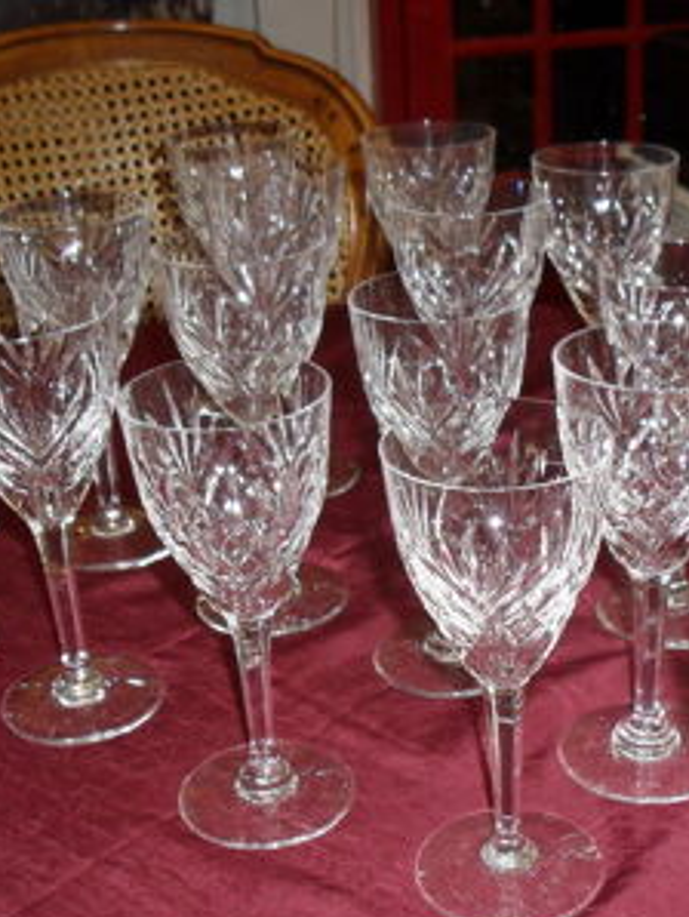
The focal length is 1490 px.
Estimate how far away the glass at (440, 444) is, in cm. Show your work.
Edge pixels: (523, 297), (464, 698)
True span ≈ 18.2 cm
Span in pixels = √((523 − 464)² + (698 − 297)²) = 405 px
Depth = focal length × true span / span in pixels = 1490 × 18.2 / 405 = 67.0 cm
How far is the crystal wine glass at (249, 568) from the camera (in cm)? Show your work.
Edge pixels: (187, 368), (215, 845)
True span ≈ 18.4 cm
Span in pixels = √((215 − 187)² + (845 − 368)²) = 478 px
Depth = focal length × true span / span in pixels = 1490 × 18.4 / 478 = 57.4 cm
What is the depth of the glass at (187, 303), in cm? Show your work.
Edge pixels: (153, 248), (315, 629)
True span ≈ 20.1 cm
Span in pixels = √((315 − 153)² + (629 − 248)²) = 414 px
Depth = focal length × true span / span in pixels = 1490 × 20.1 / 414 = 72.3 cm
